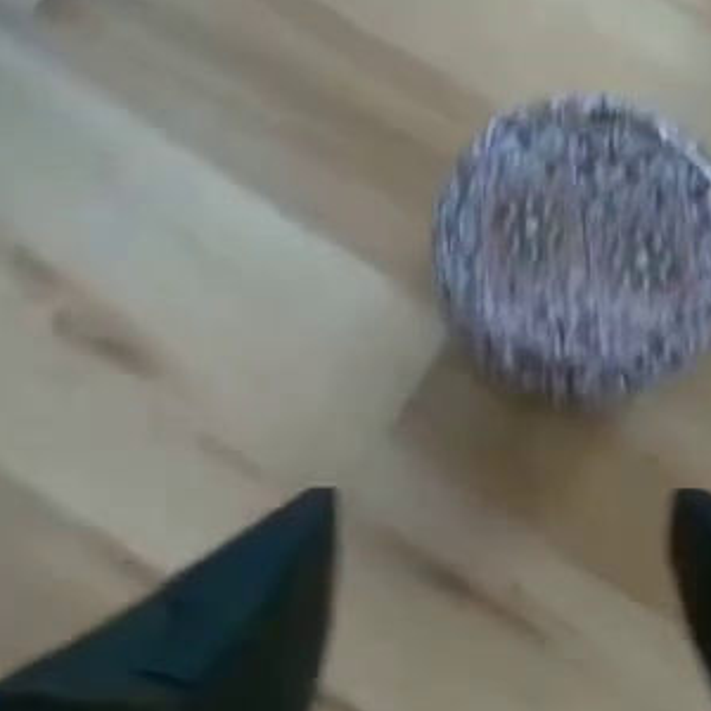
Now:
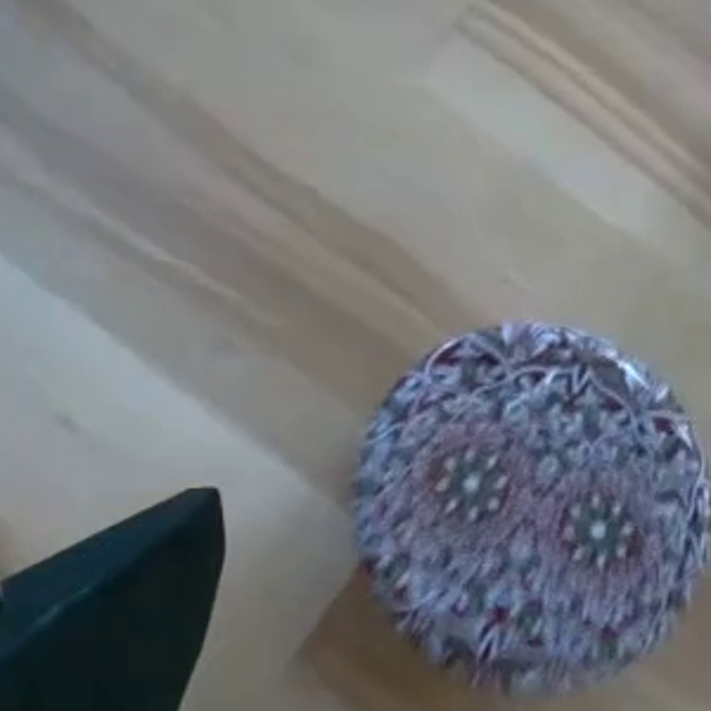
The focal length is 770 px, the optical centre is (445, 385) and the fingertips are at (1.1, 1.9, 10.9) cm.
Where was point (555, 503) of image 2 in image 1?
[604, 238]
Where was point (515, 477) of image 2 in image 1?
[568, 219]
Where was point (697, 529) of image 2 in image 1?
out of view
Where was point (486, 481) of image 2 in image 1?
[544, 223]
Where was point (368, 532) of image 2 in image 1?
[447, 263]
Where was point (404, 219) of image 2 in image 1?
[465, 59]
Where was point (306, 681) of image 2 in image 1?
[401, 445]
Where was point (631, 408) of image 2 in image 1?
[665, 156]
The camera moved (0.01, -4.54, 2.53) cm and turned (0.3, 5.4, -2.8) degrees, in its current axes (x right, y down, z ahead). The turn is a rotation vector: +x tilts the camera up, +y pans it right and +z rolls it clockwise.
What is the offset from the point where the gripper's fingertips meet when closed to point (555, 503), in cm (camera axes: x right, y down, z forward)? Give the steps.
In image 1: (604, 238)
Lens distortion: small
With the camera's turn undone = (604, 238) rotated by (-0.3, -5.4, 2.8) degrees = (536, 250)
Disparity in y = 250 - 503 = -253 px
Pixels from centre = 250 - 385 = -135 px
Depth = (focal length * move down - pixels from centre * move ahead) / disparity = (770 * (-4.54) - (-135) * 2.53) / (-253) = (-3495.8 - (-341.55)) / (-253) = -3154.25 / (-253) = 12.5 cm
Right of the camera = (x - centre x) * depth / focal length = (555 - 445) * 12.5 / 770 = 1.8 cm
Down from the camera = (y - centre y) * depth / focal length = (503 - 385) * 12.5 / 770 = 1.9 cm
Offset = (right, down, depth) - fingertips = (1.8, 1.9, 12.5) - (1.1, 1.9, 10.9) = (0.7, 0.0, 1.6) cm
If I closed now, would that point be between the fingertips? maybe
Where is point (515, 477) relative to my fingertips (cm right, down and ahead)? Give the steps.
In image 1: (568, 219)
Lens distortion: small
With the camera's turn undone = (568, 219) rotated by (-0.3, -5.4, 2.8) degrees = (502, 229)
Disparity in y = 229 - 477 = -248 px
Pixels from centre = 229 - 385 = -156 px
Depth = (focal length * move down - pixels from centre * move ahead) / disparity = (770 * (-4.54) - (-156) * 2.53) / (-248) = (-3495.8 - (-394.68)) / (-248) = -3101.12 / (-248) = 12.5 cm
Right of the camera = (x - centre x) * depth / focal length = (515 - 445) * 12.5 / 770 = 1.1 cm
Down from the camera = (y - centre y) * depth / focal length = (477 - 385) * 12.5 / 770 = 1.5 cm
Offset = (right, down, depth) - fingertips = (1.1, 1.5, 12.5) - (1.1, 1.9, 10.9) = (0.0, -0.4, 1.6) cm
If I closed now, would that point be between the fingertips? no
